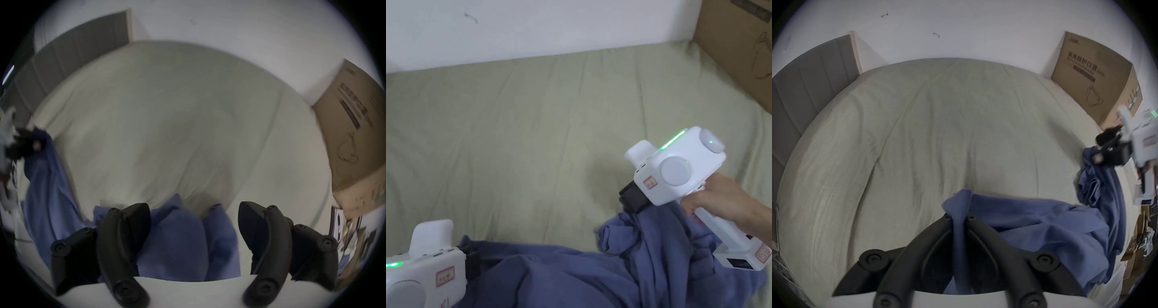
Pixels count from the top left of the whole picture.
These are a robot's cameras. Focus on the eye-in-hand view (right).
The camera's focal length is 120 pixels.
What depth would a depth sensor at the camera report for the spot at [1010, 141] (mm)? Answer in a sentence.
The photo places the spot at [1010, 141] at a depth of 215 mm.
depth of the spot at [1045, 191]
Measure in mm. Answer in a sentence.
The distance between the lens and the spot at [1045, 191] is 163 mm.
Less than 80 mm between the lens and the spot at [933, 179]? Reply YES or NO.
NO
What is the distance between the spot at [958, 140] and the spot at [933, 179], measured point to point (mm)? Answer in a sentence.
The spot at [958, 140] and the spot at [933, 179] sit about 80 mm from each other.
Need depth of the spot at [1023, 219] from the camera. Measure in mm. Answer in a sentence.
From where the picture was taken, the spot at [1023, 219] is about 135 mm away.
